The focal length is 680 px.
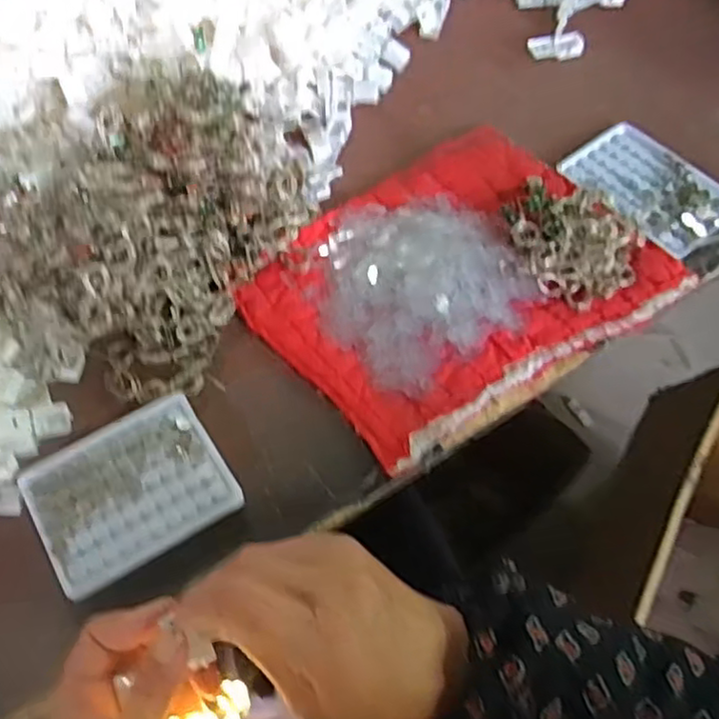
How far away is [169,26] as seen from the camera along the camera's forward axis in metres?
0.57

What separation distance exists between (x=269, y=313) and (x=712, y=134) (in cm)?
47.5

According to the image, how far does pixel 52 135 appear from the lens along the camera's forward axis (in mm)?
541

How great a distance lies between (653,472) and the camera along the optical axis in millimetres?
903

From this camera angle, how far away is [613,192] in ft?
2.10

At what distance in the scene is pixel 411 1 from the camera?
72.7 centimetres

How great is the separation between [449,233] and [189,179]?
218 mm

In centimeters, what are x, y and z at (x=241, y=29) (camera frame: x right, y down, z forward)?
(-11.3, -31.0, 62.4)

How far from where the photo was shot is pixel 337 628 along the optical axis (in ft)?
0.91

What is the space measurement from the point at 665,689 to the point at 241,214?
0.41 m

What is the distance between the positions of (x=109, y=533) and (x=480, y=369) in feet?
0.97

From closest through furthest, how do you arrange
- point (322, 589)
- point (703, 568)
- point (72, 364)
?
1. point (322, 589)
2. point (72, 364)
3. point (703, 568)

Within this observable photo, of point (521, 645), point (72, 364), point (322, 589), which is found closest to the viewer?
point (322, 589)

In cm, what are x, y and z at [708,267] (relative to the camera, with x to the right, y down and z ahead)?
(28.3, -7.7, 61.4)

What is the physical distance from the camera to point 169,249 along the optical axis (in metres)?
0.53

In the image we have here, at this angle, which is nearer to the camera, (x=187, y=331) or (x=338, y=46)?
(x=187, y=331)

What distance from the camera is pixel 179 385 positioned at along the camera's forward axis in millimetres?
499

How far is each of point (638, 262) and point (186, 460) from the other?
1.310 ft

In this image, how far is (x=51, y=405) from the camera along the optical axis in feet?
1.58

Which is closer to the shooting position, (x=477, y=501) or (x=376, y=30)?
(x=376, y=30)

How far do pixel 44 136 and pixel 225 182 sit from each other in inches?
6.42

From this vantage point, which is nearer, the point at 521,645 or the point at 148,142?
the point at 521,645

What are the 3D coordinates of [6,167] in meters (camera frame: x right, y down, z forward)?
(-0.276, -0.151, 0.493)
